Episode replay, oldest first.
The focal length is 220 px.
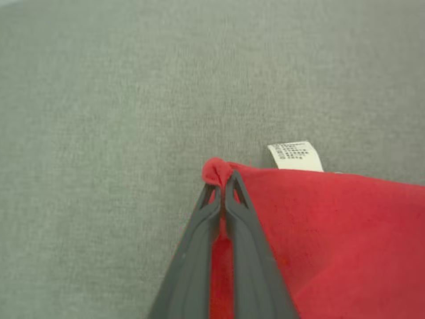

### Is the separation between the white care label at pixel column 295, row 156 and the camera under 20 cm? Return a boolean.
true

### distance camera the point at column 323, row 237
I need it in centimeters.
11.7

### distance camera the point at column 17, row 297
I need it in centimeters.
12.9

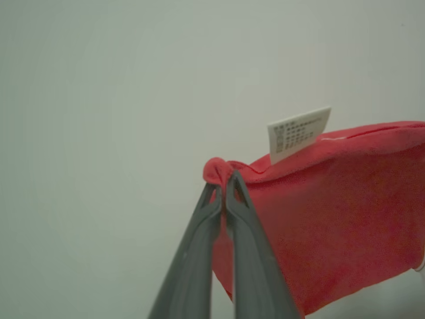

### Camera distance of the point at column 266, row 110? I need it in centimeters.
39.0

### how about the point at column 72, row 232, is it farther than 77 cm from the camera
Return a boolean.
false

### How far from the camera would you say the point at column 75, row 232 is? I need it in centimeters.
35.1

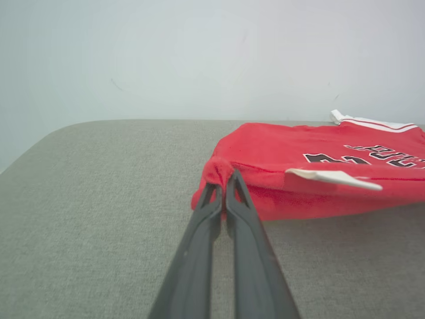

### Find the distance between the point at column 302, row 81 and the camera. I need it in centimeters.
52.6

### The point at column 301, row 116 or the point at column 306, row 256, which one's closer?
point at column 306, row 256

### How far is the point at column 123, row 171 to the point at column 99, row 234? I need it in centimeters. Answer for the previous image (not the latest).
11.1

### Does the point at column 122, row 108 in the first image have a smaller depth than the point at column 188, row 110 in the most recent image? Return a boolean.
true

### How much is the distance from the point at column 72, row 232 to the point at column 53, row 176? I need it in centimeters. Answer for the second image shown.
9.3

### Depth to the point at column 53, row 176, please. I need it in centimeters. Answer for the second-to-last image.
33.6

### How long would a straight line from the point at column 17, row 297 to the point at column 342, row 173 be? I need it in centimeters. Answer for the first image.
20.8

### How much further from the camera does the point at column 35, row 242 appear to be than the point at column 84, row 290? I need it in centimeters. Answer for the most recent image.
3.3

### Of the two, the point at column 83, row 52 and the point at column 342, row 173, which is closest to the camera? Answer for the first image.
point at column 342, row 173

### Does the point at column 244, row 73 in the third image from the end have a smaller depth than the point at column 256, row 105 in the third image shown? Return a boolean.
true

